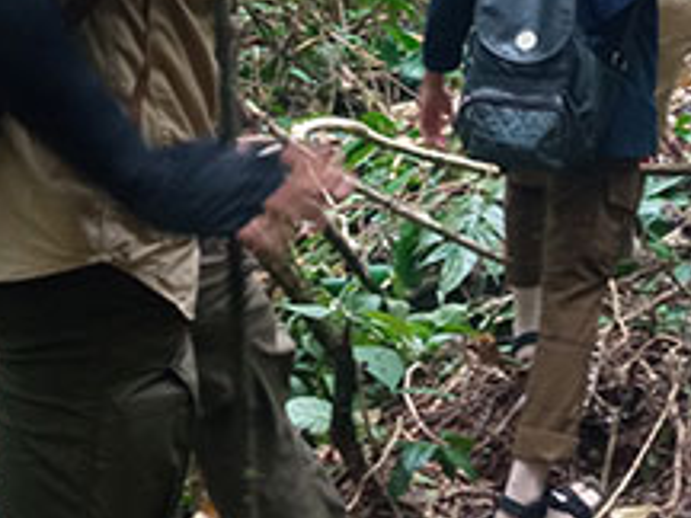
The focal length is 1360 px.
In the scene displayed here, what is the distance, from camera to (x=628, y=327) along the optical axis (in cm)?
403

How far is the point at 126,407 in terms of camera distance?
2.06m

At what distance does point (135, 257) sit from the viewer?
1925mm

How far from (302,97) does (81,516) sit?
4250mm

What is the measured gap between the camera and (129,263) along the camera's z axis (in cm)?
192

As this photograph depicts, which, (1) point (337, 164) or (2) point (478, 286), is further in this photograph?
(2) point (478, 286)

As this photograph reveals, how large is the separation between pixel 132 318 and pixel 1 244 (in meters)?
0.22

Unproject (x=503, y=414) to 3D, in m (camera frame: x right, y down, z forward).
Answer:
(0.45, 0.44, 3.89)

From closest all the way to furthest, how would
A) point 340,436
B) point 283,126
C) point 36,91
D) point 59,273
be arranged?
point 36,91 → point 59,273 → point 340,436 → point 283,126

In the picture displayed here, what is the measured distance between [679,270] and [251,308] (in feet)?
6.63

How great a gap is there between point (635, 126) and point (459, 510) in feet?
3.60

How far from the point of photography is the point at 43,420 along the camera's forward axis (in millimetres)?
2077

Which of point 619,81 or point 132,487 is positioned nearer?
point 132,487

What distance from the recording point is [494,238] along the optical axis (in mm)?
4435

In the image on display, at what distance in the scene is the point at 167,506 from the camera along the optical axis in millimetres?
2177

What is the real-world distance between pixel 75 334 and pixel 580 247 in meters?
1.72

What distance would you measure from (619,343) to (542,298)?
55cm

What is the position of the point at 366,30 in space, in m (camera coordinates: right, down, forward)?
(0.10, -1.11, 6.55)

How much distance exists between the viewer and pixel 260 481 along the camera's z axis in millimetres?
2407

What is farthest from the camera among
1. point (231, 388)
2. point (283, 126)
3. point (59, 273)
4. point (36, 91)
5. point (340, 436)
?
point (283, 126)

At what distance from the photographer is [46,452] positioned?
208 centimetres

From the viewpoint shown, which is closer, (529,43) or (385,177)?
(529,43)

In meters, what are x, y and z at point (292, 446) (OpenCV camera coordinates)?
(-0.09, 0.33, 2.47)
